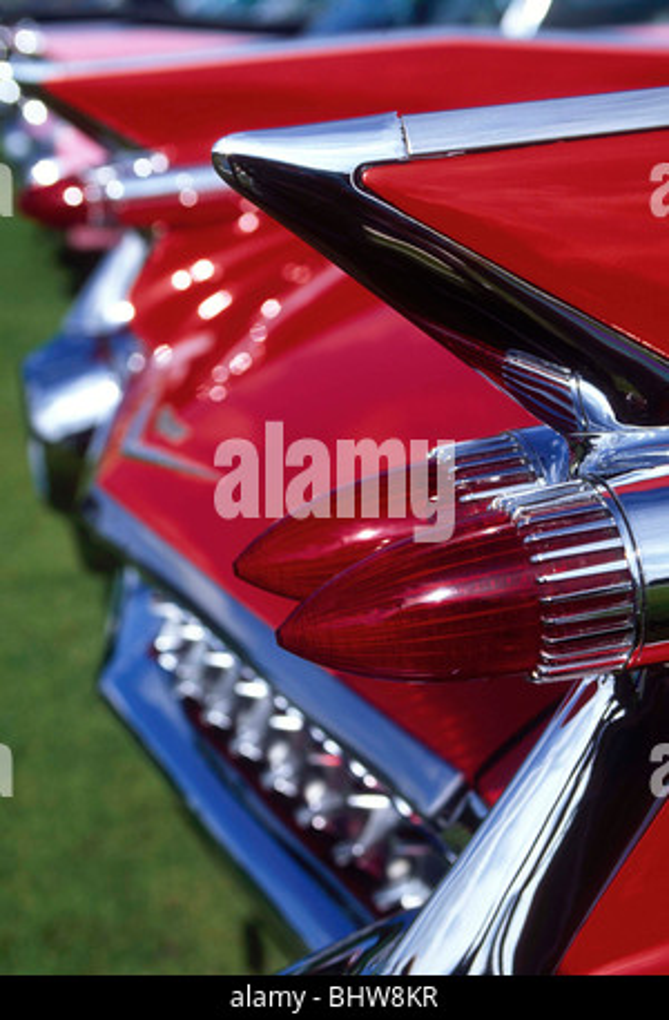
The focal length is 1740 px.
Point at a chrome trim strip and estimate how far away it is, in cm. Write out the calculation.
Location: (288, 668)
Opposite edges: (88, 498), (453, 802)
Size in the image = sqrt((453 - 88)^2 + (802 - 498)^2) = 475 px
Actual size ≈ 36.4 cm
Distance = focal length * actual size / size in the image = 1740 * 36.4 / 475 = 133.3 cm
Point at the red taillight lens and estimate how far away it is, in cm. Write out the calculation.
Location: (485, 599)
Opposite edges: (279, 639), (627, 572)
Size in the image = sqrt((627 - 279)^2 + (639 - 572)^2) = 354 px
Actual size ≈ 20.5 cm
Distance = focal length * actual size / size in the image = 1740 * 20.5 / 354 = 100.8 cm
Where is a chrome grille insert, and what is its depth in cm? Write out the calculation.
Location: (306, 768)
Opposite edges: (154, 612), (435, 884)
Size in the image = sqrt((435 - 154)^2 + (884 - 612)^2) = 391 px
Actual size ≈ 32.9 cm
Distance = focal length * actual size / size in the image = 1740 * 32.9 / 391 = 146.4 cm
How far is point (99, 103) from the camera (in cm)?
166.7
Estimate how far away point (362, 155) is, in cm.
97.5
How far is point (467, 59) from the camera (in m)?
1.575
